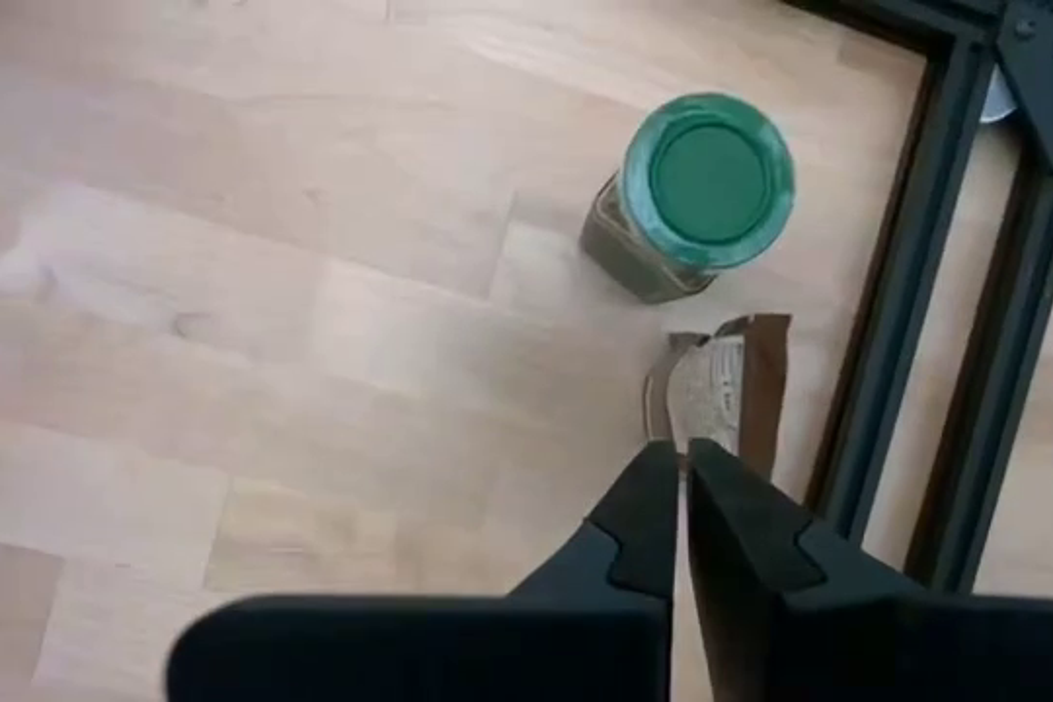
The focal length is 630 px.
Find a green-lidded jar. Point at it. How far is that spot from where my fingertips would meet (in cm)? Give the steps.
Where the fingertips would meet: at (679, 464), depth: about 10.9 cm
Green-lidded jar: at (689, 211), depth: about 16.0 cm
Ahead = object depth - fingertip depth = 16.0 - 10.9 = 5.1 cm
Right of the fingertips: about 0.7 cm
Down from the fingertips: about -5.5 cm
Straight-line distance = sqrt(ahead^2 + right^2 + down^2) = sqrt(5.1^2 + 0.7^2 + (-5.5)^2) = 7.5 cm
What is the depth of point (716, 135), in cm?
16.0
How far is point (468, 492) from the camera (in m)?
0.26
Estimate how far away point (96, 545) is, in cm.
24.4
